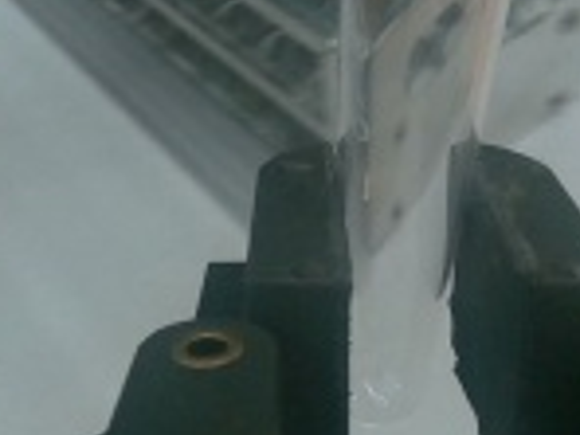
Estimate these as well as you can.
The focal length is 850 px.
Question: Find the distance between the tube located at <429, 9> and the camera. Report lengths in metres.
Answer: Roughly 0.072 m

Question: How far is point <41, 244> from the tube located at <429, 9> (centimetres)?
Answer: Roughly 21.5 cm

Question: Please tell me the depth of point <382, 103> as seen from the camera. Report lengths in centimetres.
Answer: Roughly 7.8 cm

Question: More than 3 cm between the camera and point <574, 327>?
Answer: Yes

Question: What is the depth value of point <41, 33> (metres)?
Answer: Roughly 0.343 m

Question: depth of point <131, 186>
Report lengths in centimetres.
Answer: Roughly 27.9 cm

